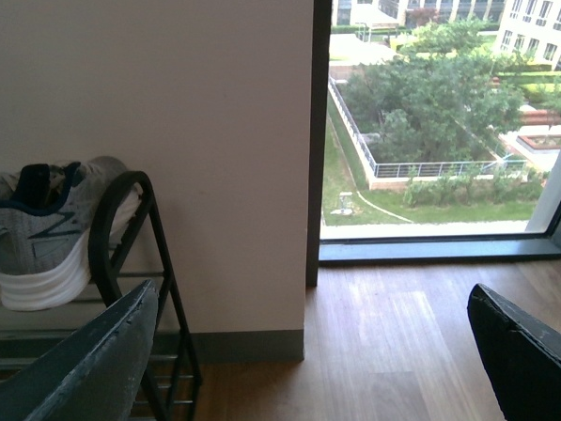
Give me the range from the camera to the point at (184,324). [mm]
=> 734
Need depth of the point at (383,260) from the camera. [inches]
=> 44.9
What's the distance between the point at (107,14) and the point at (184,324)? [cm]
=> 54.3
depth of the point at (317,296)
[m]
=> 1.048
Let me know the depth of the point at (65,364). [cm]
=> 6.8
